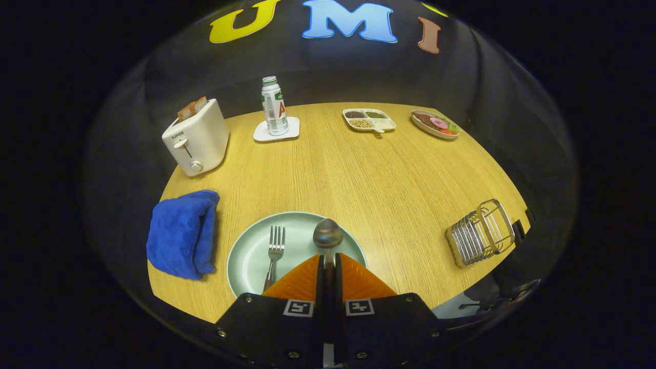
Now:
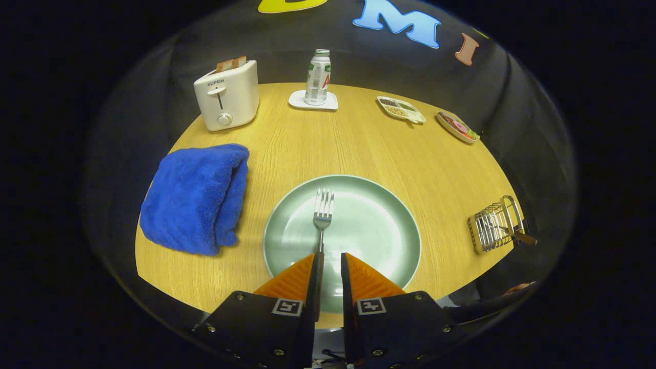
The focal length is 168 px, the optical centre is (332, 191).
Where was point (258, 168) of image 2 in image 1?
[226, 210]
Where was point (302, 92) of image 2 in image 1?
[265, 123]
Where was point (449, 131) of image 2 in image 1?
[425, 132]
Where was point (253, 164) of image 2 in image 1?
[223, 206]
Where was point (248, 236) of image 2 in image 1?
[223, 265]
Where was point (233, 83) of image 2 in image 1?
[192, 133]
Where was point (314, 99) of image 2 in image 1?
[275, 129]
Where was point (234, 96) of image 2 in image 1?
[197, 144]
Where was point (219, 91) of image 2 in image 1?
[182, 143]
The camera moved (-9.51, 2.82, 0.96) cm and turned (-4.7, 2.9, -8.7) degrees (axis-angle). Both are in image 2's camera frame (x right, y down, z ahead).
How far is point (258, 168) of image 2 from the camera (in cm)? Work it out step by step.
In image 1: (226, 210)
Lens distortion: too large to triangulate
Estimated depth ≈ 25.2 cm
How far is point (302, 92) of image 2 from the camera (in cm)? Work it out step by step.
In image 1: (265, 123)
Lens distortion: too large to triangulate
Estimated depth ≈ 42.5 cm
